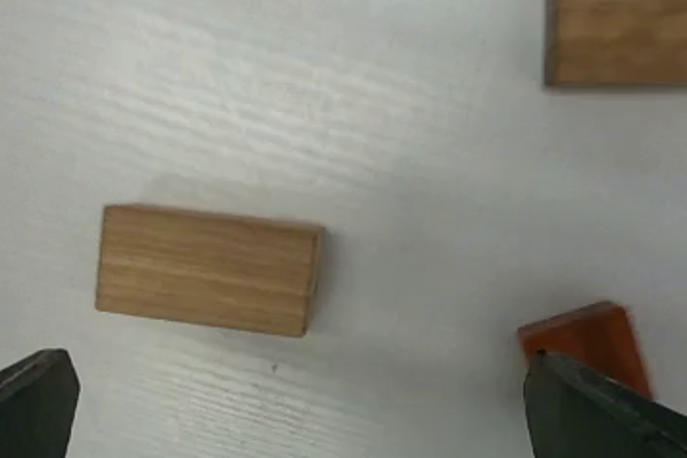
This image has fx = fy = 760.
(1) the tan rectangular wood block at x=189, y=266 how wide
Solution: Around 28 mm.
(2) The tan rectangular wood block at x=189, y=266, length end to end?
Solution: Around 56 mm.
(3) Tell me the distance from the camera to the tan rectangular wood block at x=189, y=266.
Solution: Around 192 mm.
